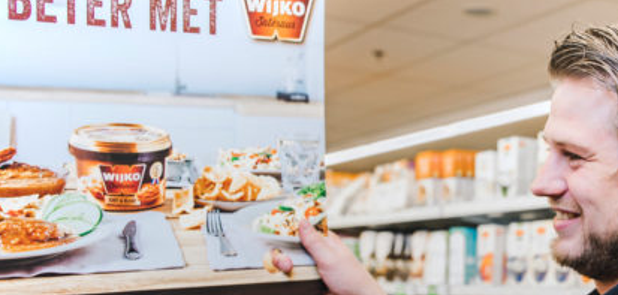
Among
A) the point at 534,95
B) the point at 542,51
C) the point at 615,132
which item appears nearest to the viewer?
the point at 615,132

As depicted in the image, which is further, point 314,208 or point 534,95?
point 534,95

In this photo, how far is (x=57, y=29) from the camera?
1.24 meters

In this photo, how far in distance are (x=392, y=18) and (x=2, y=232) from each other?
513 centimetres

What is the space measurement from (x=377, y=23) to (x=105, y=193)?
16.9 feet

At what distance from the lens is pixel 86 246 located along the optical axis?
1.20m

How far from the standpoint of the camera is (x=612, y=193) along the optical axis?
113 centimetres

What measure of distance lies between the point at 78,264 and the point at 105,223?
61 millimetres

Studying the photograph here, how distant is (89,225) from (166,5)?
0.32 meters

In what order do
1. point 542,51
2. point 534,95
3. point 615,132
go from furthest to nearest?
point 534,95 > point 542,51 > point 615,132

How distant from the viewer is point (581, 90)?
3.82ft

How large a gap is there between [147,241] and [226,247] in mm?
112

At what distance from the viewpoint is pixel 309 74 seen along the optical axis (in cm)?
138

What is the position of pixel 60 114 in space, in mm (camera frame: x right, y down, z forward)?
(-310, -40, 1215)

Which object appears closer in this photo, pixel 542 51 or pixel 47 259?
pixel 47 259

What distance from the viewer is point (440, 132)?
412 cm

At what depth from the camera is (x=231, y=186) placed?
1.30m

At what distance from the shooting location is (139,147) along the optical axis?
4.08ft

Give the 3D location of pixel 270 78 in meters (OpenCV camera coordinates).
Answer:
(-0.05, -0.10, 1.36)

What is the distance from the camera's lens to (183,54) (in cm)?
131

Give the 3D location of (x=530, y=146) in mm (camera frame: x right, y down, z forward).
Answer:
(876, -6, 3706)

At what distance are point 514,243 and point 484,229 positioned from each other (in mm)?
182
